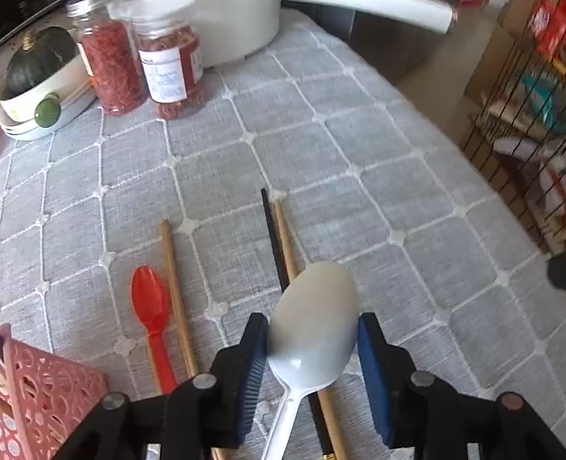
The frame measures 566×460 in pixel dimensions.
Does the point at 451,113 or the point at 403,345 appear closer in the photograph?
the point at 403,345

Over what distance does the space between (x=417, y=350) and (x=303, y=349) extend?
124mm

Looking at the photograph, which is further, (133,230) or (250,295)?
(133,230)

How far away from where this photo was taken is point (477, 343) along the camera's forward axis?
0.185m

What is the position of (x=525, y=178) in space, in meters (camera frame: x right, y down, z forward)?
(0.388, -0.090, 0.380)

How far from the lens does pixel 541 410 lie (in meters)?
0.148

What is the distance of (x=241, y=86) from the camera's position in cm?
31.4

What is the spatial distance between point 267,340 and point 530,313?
0.748ft

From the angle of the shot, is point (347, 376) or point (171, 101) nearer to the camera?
point (347, 376)

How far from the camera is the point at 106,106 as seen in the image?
0.938 ft

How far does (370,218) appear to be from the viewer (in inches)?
9.37

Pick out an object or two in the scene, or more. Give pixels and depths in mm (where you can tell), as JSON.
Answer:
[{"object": "grey checked tablecloth", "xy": [375, 170], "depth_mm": 261}, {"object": "wooden chopstick", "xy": [175, 291], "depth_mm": 205}, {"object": "pink lattice holder", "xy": [24, 411]}, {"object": "white spoon", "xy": [313, 321], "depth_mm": 110}, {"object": "red spoon", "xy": [152, 306], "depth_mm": 198}, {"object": "black chopstick", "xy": [275, 251], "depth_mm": 221}]

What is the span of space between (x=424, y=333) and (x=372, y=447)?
8.7 centimetres

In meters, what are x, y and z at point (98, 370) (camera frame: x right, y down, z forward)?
(-0.133, 0.095, 0.172)

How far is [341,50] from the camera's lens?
14.01 inches

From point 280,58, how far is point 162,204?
23.5 centimetres

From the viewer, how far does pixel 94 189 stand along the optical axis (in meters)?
0.249

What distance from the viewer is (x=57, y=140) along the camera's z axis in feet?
0.926
